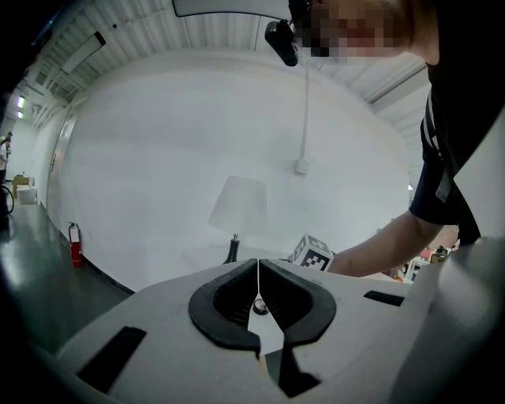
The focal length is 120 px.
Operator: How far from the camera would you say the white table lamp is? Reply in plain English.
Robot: The white table lamp sits about 34 centimeters away.
